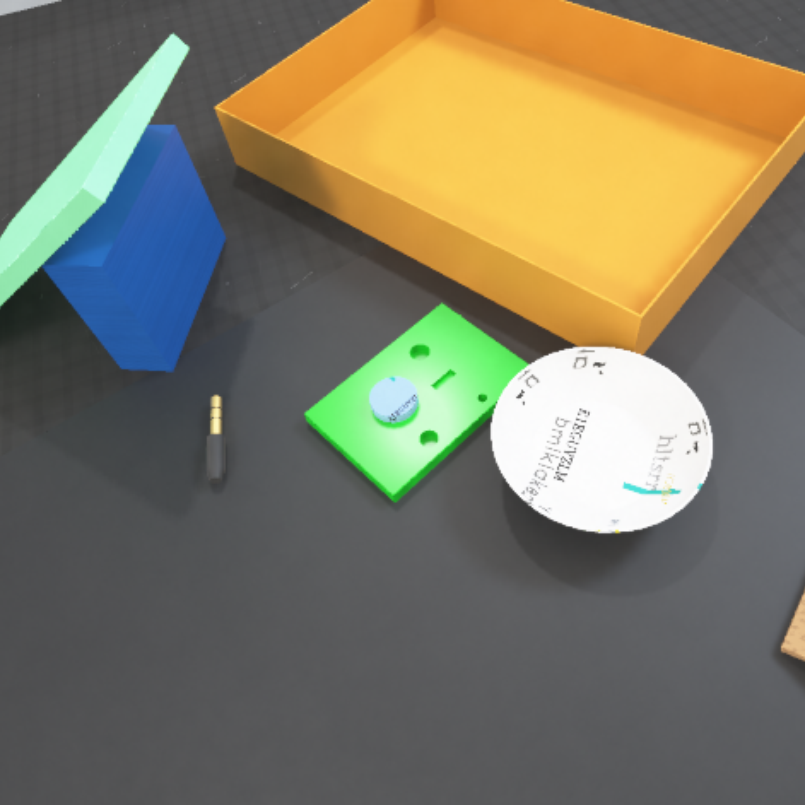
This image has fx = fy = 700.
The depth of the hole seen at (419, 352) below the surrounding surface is 0.7 cm.
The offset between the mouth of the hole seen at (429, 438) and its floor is 0.7 cm.
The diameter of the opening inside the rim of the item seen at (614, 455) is 11.1 cm.
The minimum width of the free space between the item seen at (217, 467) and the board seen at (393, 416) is 4.9 cm.
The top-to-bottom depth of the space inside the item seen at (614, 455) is 2.3 cm.
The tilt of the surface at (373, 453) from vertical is 90 degrees.
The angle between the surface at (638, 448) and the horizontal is 0 degrees.
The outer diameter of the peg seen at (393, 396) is 2.8 cm.
